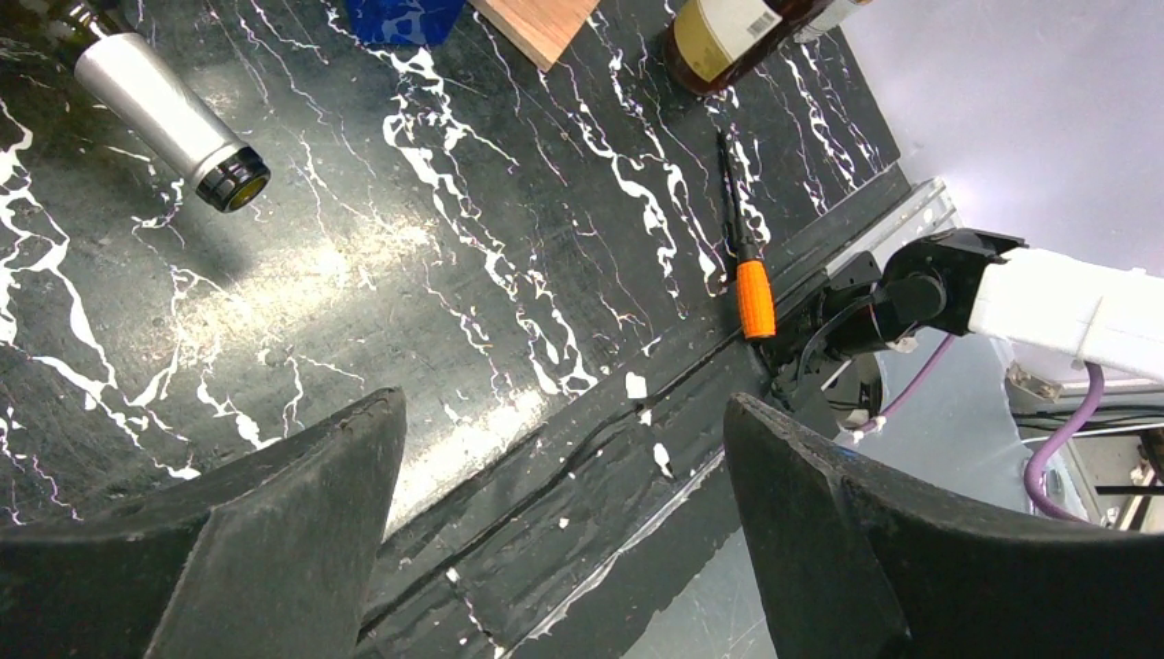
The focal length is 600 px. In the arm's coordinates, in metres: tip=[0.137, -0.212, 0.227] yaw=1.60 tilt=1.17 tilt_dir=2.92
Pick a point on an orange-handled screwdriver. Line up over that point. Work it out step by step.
Orange-handled screwdriver: at (754, 288)
Where the gripper would land: (369, 440)
Error right in the picture: about 0.286 m
Error up in the picture: about 0.127 m
Picture right, in the arm's axes = (cos(yaw), sin(yaw)) = (cos(1.60), sin(1.60)) = (-0.029, 1.000)
Picture up, in the arm's axes = (-sin(yaw), cos(yaw)) = (-1.000, -0.029)
Move = error right * picture right + error up * picture up = 0.286 * (-0.029, 1.000) + 0.127 * (-1.000, -0.029) = (-0.135, 0.282) m
Target = tip + move = (0.137, -0.212) + (-0.135, 0.282) = (0.002, 0.070) m
Length of the move = sqrt((-0.135)^2 + 0.282^2) = 0.313 m
Lined up before the move (within 0.02 m)? 0.313 >= 0.02, so no
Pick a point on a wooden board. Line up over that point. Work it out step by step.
Wooden board: at (551, 30)
Where the gripper would land: (369, 440)
Error right in the picture: about 0.100 m
Error up in the picture: about 0.292 m
Picture right, in the arm's axes = (cos(yaw), sin(yaw)) = (cos(1.60), sin(1.60)) = (-0.029, 1.000)
Picture up, in the arm's axes = (-sin(yaw), cos(yaw)) = (-1.000, -0.029)
Move = error right * picture right + error up * picture up = 0.100 * (-0.029, 1.000) + 0.292 * (-1.000, -0.029) = (-0.295, 0.092) m
Target = tip + move = (0.137, -0.212) + (-0.295, 0.092) = (-0.158, -0.120) m
Length of the move = sqrt((-0.295)^2 + 0.092^2) = 0.309 m
Lined up before the move (within 0.02 m)? 0.309 >= 0.02, so no
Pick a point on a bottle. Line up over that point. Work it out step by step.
Bottle: at (139, 69)
Where the gripper would land: (369, 440)
Error right in the picture: about -0.117 m
Error up in the picture: about 0.132 m
Picture right, in the arm's axes = (cos(yaw), sin(yaw)) = (cos(1.60), sin(1.60)) = (-0.029, 1.000)
Picture up, in the arm's axes = (-sin(yaw), cos(yaw)) = (-1.000, -0.029)
Move = error right * picture right + error up * picture up = -0.117 * (-0.029, 1.000) + 0.132 * (-1.000, -0.029) = (-0.129, -0.121) m
Target = tip + move = (0.137, -0.212) + (-0.129, -0.121) = (0.008, -0.333) m
Length of the move = sqrt((-0.129)^2 + (-0.121)^2) = 0.177 m
Lined up before the move (within 0.02 m)? 0.177 >= 0.02, so no
